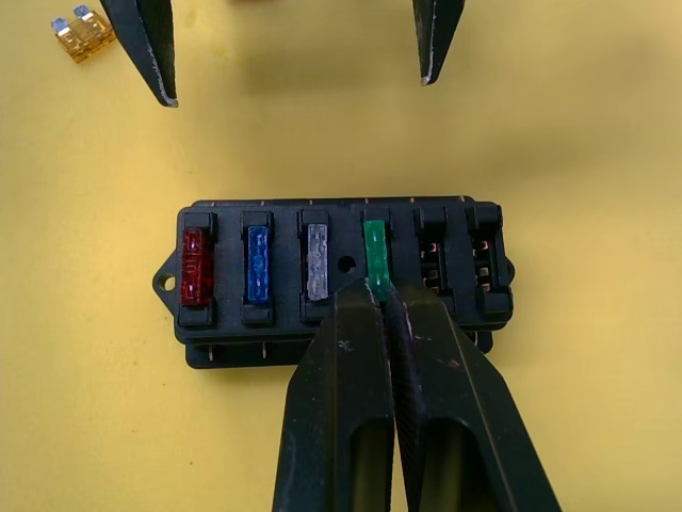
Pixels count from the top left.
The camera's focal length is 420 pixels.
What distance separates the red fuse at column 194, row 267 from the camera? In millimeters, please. approx. 102 mm
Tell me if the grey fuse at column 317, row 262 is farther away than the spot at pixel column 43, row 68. no
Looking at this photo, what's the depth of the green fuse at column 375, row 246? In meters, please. approx. 0.106 m
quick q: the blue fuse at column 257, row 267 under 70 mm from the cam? no
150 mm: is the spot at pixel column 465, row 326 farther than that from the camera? no
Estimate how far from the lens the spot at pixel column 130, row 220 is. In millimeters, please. approx. 132 mm
